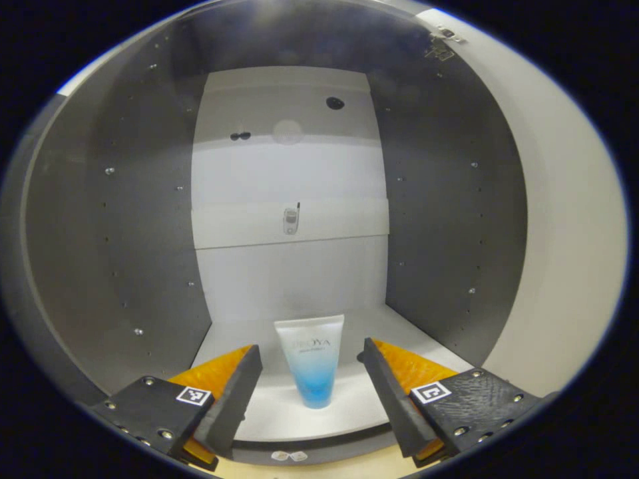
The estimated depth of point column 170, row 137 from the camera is 21.8 cm.
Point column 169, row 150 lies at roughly 22.4 cm from the camera.
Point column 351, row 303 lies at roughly 42.8 cm from the camera.
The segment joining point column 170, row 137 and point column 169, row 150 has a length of 2.3 cm.
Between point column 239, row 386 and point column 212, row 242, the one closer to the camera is point column 239, row 386.
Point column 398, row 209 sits 38.1 cm from the camera.
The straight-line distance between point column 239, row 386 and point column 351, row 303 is 36.4 cm.
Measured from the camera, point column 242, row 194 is 35.2 cm away.
